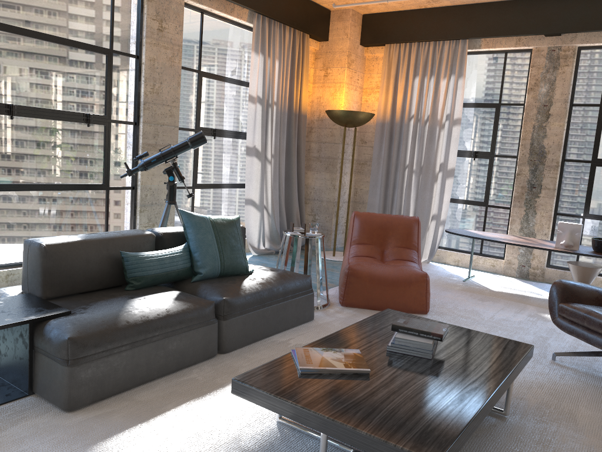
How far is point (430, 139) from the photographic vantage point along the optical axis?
6.60 metres

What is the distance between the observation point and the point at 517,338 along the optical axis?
13.1ft

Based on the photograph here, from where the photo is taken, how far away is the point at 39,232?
14.5ft

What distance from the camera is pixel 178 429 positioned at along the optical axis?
234cm

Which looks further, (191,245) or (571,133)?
(571,133)

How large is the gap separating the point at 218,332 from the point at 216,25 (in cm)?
383

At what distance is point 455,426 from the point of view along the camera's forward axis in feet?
6.33

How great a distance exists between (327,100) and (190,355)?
490 centimetres

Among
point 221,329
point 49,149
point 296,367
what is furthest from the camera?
point 49,149

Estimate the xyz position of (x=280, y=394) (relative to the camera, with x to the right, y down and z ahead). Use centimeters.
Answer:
(-8, 67, 207)

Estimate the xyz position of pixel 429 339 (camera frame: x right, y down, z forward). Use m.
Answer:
(0.65, 0.57, 2.62)

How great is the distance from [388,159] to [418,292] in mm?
3022

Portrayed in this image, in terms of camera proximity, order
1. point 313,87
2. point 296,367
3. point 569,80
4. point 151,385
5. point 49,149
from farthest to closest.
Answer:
1. point 313,87
2. point 569,80
3. point 49,149
4. point 151,385
5. point 296,367

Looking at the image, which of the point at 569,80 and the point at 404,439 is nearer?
the point at 404,439

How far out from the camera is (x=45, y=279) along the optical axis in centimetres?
285

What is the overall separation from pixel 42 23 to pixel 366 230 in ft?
10.7

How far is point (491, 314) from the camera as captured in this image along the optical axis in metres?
4.57

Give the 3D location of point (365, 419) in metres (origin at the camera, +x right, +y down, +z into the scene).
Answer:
(0.24, 0.71, 1.93)

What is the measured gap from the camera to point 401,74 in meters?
6.84

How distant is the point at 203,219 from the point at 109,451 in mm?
1752

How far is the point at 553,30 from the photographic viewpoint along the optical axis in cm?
575

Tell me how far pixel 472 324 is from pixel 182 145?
2884 mm
